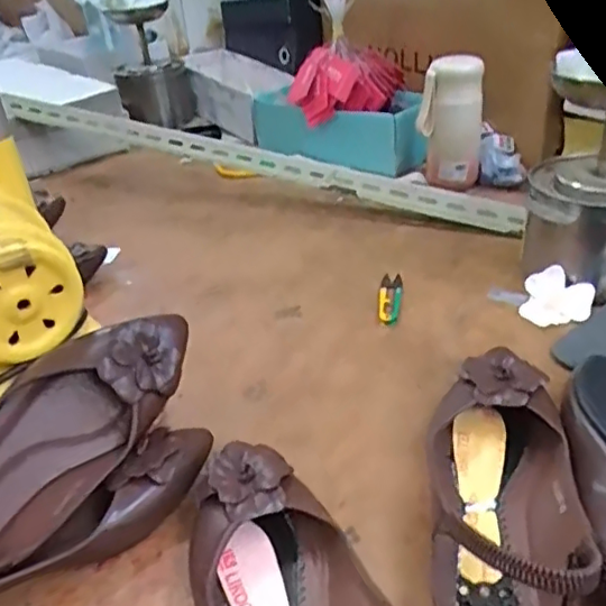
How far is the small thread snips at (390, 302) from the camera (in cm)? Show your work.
Endpoints: (396, 274), (390, 325)
Actual size ~ 5.5 cm
Size in the image = sqrt((396 - 390)**2 + (325 - 274)**2) = 51 px
Focal length ~ 650 px
Depth = focal length * actual size / size in the image = 650 * 5.5 / 51 = 70.1 cm
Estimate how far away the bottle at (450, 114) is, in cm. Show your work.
Endpoints: (455, 54), (448, 189)
Actual size ~ 18.2 cm
Size in the image = sqrt((455 - 448)**2 + (189 - 54)**2) = 135 px
Depth = focal length * actual size / size in the image = 650 * 18.2 / 135 = 87.6 cm
